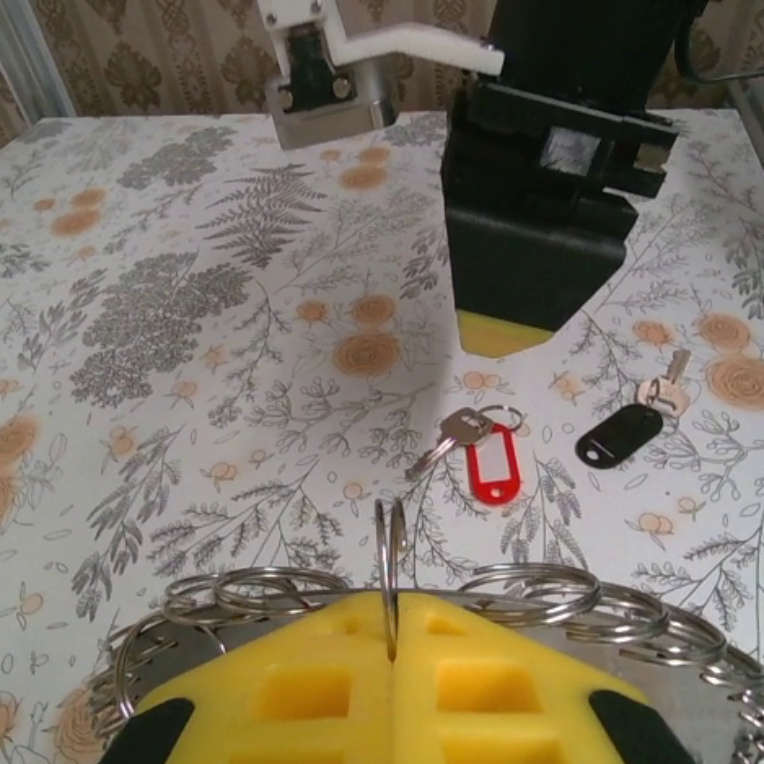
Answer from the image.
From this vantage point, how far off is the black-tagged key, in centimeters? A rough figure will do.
31 centimetres
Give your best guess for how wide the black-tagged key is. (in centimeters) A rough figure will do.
2 centimetres
